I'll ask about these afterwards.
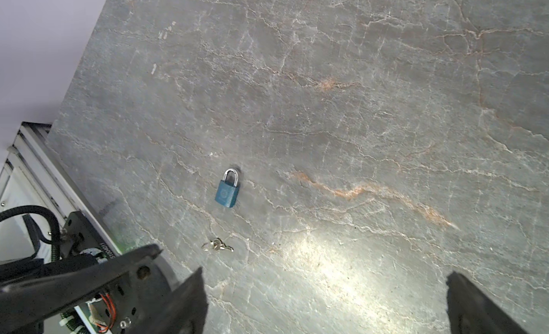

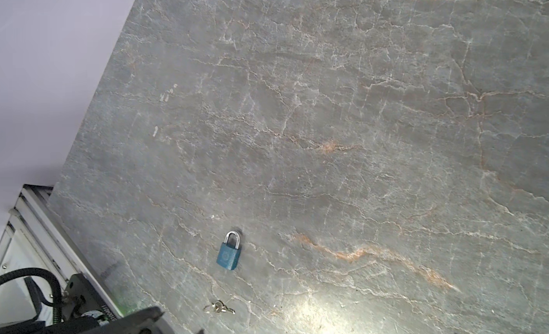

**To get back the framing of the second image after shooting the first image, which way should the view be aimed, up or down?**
up

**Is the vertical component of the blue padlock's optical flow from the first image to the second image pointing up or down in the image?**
down

